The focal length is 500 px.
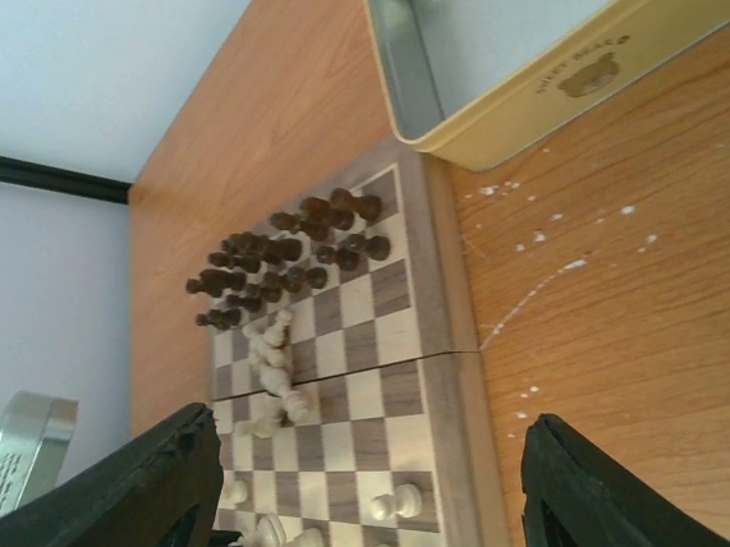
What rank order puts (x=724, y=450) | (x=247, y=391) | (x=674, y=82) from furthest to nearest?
1. (x=247, y=391)
2. (x=674, y=82)
3. (x=724, y=450)

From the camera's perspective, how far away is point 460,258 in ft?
0.95

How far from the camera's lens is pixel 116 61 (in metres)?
0.64

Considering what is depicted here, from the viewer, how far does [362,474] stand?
30.0 cm

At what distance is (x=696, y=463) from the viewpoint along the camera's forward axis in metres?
0.20

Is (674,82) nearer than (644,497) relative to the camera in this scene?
No

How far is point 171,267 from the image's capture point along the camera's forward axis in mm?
641

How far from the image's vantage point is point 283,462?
36.2 centimetres

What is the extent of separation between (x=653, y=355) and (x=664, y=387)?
0.044 feet

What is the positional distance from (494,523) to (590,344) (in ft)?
0.33

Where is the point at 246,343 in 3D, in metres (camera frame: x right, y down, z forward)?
(-0.100, 0.058, 0.423)

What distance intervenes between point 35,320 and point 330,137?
0.57 metres

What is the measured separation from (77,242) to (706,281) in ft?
2.80

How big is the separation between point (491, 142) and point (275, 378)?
21.5 cm

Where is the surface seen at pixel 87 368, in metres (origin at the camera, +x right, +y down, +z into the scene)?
(-0.407, 0.140, 0.734)

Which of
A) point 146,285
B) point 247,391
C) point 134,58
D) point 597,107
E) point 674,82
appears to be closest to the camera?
point 674,82

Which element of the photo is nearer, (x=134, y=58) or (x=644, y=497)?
(x=644, y=497)

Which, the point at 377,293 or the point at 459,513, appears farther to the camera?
the point at 377,293

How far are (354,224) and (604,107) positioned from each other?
162mm

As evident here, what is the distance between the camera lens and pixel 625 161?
0.23 meters

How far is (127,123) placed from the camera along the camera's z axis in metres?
0.74

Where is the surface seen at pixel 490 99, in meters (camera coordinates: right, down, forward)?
(0.058, -0.081, 0.229)

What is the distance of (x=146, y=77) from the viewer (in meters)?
0.67
